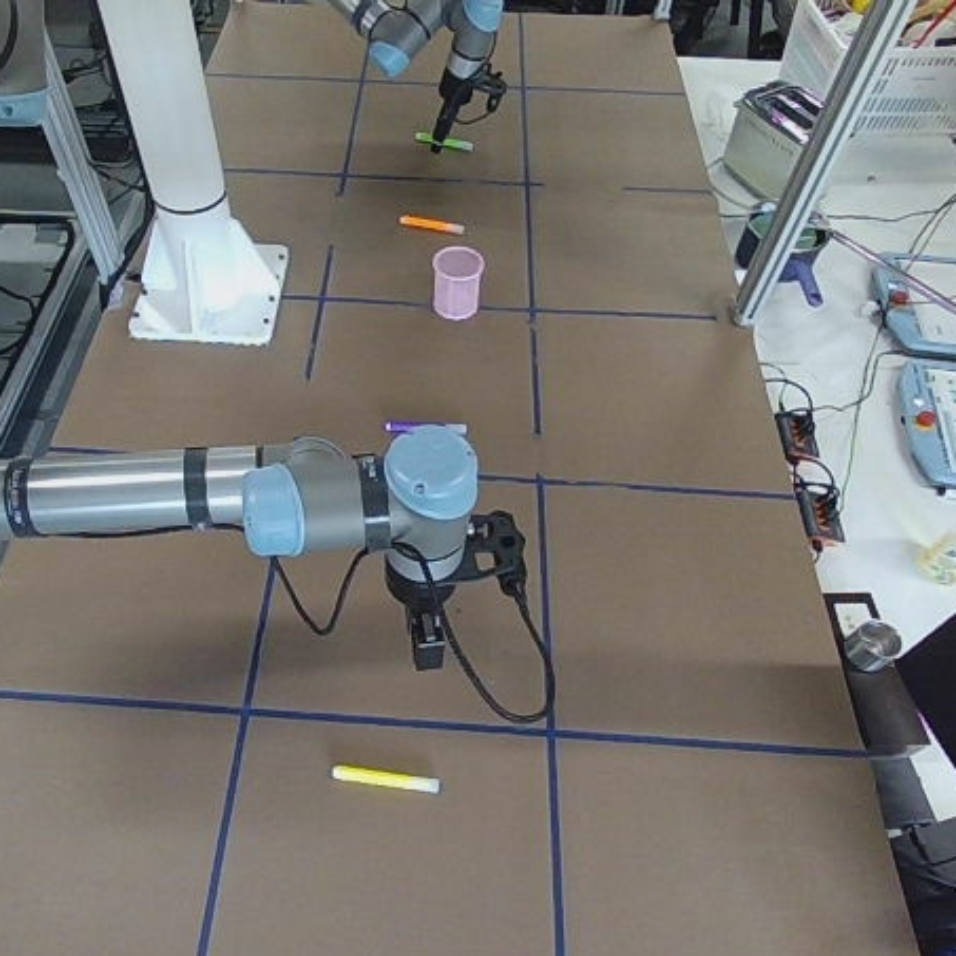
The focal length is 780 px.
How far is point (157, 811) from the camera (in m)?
0.954
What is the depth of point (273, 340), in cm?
141.3
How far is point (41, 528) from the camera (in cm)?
73.8
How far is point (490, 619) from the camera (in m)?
1.098
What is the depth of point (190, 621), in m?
1.099
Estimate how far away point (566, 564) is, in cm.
115.0
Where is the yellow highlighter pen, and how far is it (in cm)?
(353, 775), 97.0 cm
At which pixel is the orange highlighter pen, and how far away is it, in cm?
(408, 220), 161.2 cm
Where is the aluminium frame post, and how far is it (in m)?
(830, 136), 1.130 m
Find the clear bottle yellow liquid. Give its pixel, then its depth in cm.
(948, 558), 121.0 cm
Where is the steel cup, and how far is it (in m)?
(874, 644), 1.100 m
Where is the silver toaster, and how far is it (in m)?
(771, 123), 1.770 m
